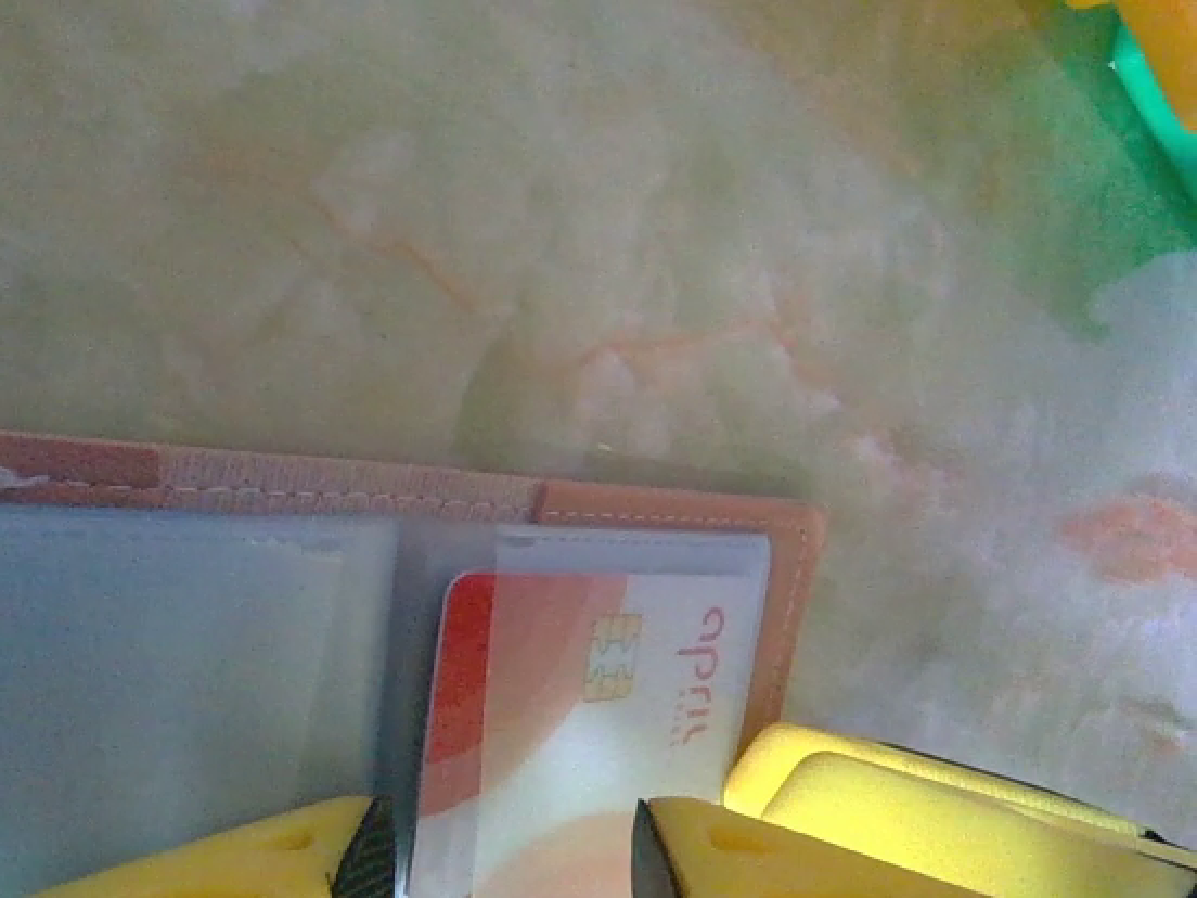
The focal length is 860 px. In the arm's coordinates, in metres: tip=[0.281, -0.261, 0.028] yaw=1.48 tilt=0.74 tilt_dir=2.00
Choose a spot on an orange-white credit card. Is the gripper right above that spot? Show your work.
Orange-white credit card: pixel (586, 693)
Going straight down, the gripper lands at: (490, 772)
Error right in the image: about 0.014 m
Error up in the image: about 0.006 m
Image right, in the arm's axes = (cos(yaw), sin(yaw)) = (cos(1.48), sin(1.48)) = (0.091, 0.996)
Image up, in the arm's axes = (-sin(yaw), cos(yaw)) = (-0.996, 0.091)
Move = error right * image right + error up * image up = 0.014 * (0.091, 0.996) + 0.006 * (-0.996, 0.091) = (-0.005, 0.014) m
Goal = tip + move = (0.281, -0.261) + (-0.005, 0.014) = (0.276, -0.247) m
Distance to move = sqrt((-0.005)^2 + 0.014^2) = 0.015 m
Lined up (within 0.02 m)? 0.015 < 0.02, so yes
